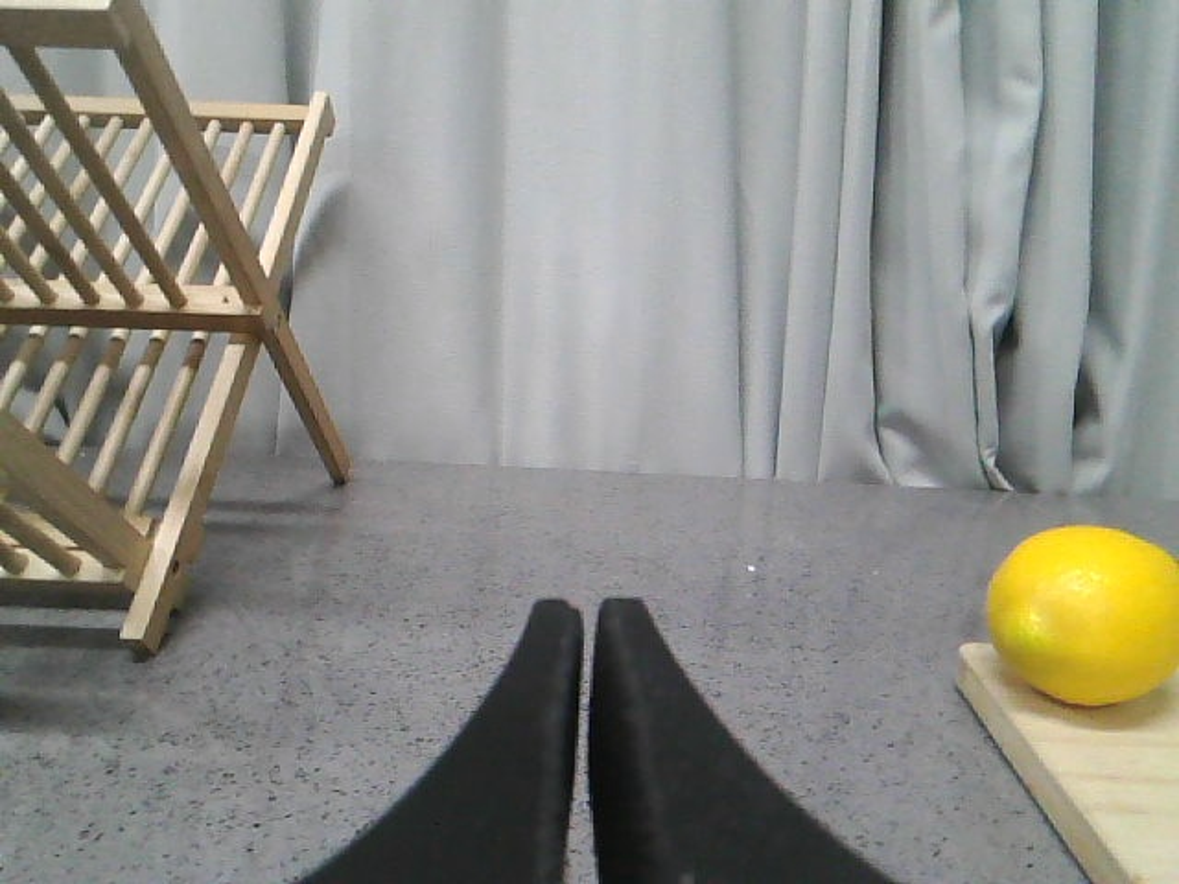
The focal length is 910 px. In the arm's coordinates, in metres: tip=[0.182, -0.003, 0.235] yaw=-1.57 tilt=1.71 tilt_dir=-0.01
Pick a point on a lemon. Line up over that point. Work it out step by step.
Lemon: pixel (1085, 617)
Going straight down, the gripper lands: below the picture
Error right in the picture ≈ 0.178 m
Error up in the picture ≈ 0.188 m
Picture right, in the arm's axes = (cos(yaw), sin(yaw)) = (cos(-1.57), sin(-1.57)) = (0.001, -1.000)
Picture up, in the arm's axes = (-sin(yaw), cos(yaw)) = (1.000, 0.001)
Move = error right · picture right + error up · picture up = 0.178 · (0.001, -1.000) + 0.188 · (1.000, 0.001) = (0.188, -0.178) m
Goal = tip + move = (0.182, -0.003) + (0.188, -0.178) = (0.370, -0.181) m
Length of the move = √(0.188² + (-0.178)²) = 0.259 m
Lined up before the move (within 0.02 m)? 0.259 ≥ 0.02, so no
